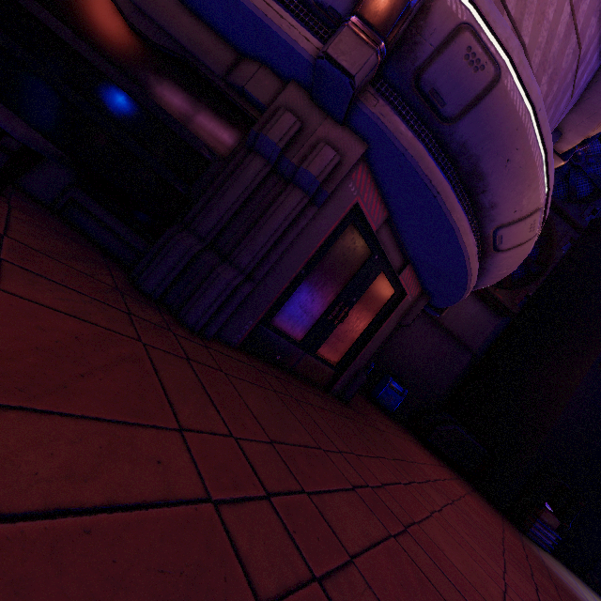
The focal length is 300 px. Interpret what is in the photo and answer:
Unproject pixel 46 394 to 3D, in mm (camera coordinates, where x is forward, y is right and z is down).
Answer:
(1250, -1057, 393)

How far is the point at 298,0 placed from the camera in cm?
311

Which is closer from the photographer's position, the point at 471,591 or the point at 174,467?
the point at 174,467

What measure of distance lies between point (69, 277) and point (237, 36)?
10.8 ft

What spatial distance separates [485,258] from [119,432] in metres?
5.23

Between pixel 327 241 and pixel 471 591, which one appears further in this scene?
pixel 327 241

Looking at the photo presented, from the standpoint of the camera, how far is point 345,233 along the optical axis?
441 centimetres

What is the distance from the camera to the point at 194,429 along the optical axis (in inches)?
69.9

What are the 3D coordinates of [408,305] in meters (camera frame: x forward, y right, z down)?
(6.44, 2.32, 0.11)

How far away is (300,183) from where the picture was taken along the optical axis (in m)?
3.49

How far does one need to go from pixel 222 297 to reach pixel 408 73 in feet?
9.91

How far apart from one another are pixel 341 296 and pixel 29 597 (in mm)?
4547

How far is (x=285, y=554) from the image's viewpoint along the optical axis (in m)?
1.42

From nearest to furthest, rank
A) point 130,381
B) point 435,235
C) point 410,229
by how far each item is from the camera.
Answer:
point 130,381, point 435,235, point 410,229

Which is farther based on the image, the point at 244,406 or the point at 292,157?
the point at 292,157

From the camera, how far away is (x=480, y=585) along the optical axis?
112 inches

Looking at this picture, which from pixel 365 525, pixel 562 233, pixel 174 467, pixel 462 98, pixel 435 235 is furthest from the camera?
pixel 562 233

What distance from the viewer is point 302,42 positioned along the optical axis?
3.01m

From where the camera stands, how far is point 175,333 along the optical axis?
2.90 m

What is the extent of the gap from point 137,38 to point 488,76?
417cm

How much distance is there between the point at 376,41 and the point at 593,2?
433cm

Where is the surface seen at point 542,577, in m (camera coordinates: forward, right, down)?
(5.18, 4.17, 4.79)

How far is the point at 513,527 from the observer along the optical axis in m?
8.41
